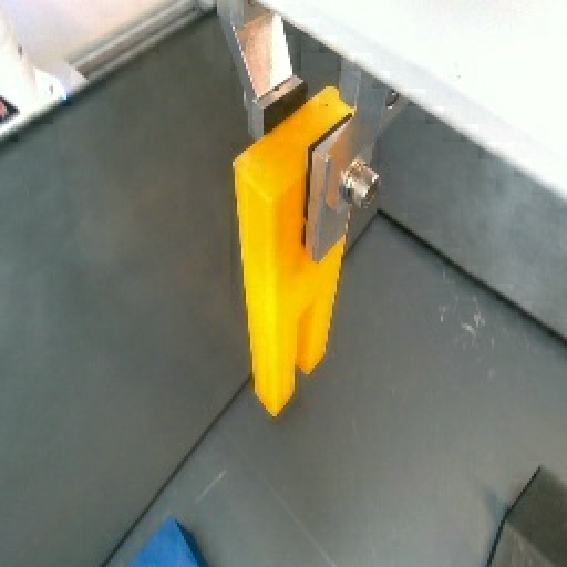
I want to know how far pixel x=379, y=60 is from the camera. Answer in centimetres. Approx. 7.8 cm.
Guess how far pixel x=490, y=366 is from the lens. Answer in centimetres. Approx. 31.7 cm.
Tell me the distance between pixel x=136, y=165 and pixel x=140, y=417. Answer in centimetres. Approx. 14.4 cm.
Please determine how far apart pixel x=490, y=366 and pixel x=125, y=346 are. Answer in centimetres. Approx. 31.6 cm.
Give me the depth of pixel x=136, y=165. Answer in centimetres. Approx. 26.1 cm.
Taking depth into account, what's the distance between pixel x=94, y=386 and pixel x=379, y=60 (centimetres)? Approx. 24.6 cm.
Along the viewing direction, how far away is pixel x=94, y=386 (centimetres)? Approx. 24.7 cm.
